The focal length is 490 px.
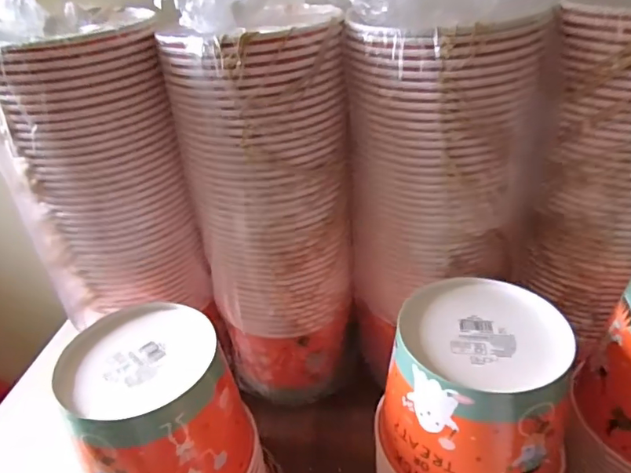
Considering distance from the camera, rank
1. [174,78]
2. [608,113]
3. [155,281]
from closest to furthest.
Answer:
[608,113]
[174,78]
[155,281]

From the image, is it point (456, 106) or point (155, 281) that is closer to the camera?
point (456, 106)

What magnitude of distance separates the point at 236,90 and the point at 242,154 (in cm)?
5.4

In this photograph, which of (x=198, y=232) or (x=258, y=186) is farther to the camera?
(x=198, y=232)

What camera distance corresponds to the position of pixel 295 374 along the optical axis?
22.67 inches

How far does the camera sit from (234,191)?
444 mm

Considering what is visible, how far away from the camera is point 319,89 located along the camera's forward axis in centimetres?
42.4

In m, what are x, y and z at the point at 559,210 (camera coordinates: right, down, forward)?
(0.222, -0.023, 0.450)

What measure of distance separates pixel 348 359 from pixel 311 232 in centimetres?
22.5

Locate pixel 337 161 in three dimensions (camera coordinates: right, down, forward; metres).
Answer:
(0.020, -0.069, 0.463)

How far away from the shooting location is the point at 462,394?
345 mm

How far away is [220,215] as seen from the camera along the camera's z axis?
47.0cm

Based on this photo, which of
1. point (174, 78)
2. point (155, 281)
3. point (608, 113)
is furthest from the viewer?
point (155, 281)

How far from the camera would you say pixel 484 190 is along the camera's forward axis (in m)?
0.423

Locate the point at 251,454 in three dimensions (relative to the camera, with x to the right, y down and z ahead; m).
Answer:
(-0.061, 0.207, 0.457)

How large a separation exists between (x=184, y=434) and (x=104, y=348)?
0.113 metres

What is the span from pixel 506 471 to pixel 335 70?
350mm

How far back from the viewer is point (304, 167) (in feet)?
1.463

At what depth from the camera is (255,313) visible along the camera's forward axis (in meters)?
0.507

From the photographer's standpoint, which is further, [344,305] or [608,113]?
[344,305]

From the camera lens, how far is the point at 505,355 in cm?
37.5

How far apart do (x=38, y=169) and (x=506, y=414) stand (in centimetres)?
45.9

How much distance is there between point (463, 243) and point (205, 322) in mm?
246
